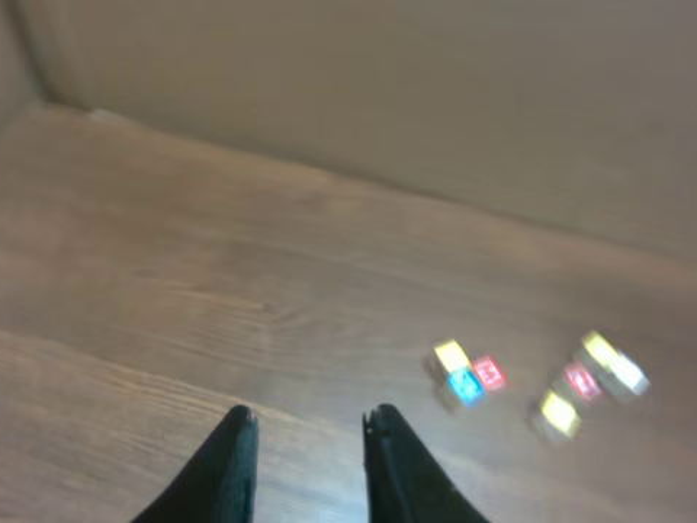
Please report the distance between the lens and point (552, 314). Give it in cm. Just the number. 64.9
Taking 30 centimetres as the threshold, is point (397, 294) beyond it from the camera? Yes.
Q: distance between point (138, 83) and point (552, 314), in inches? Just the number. 26.9
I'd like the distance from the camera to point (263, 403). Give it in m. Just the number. 0.507
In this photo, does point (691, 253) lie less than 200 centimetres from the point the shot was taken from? Yes.
